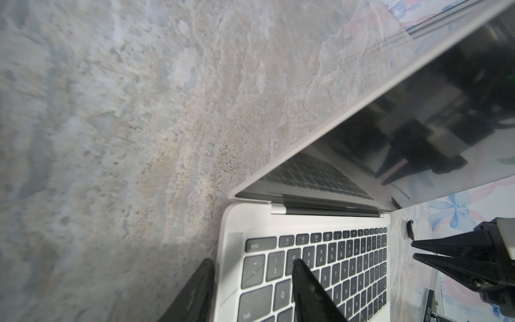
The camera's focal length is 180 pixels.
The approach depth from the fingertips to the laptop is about 5.5 centimeters.
